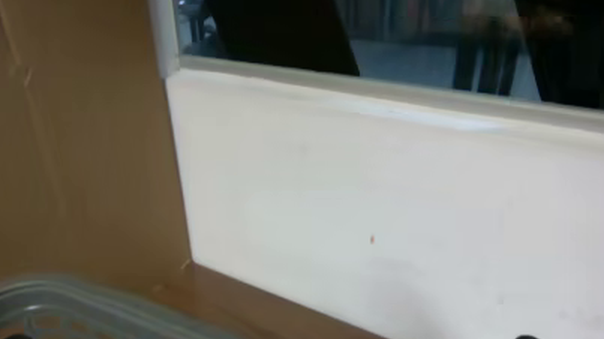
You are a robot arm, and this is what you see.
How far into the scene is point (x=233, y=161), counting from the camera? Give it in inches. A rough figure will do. About 29 in.
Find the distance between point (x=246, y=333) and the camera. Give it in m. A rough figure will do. About 0.74 m.
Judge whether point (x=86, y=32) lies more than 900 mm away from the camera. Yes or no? No.
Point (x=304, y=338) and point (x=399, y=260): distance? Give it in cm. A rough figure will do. About 20 cm.
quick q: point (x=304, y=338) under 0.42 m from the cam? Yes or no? No.
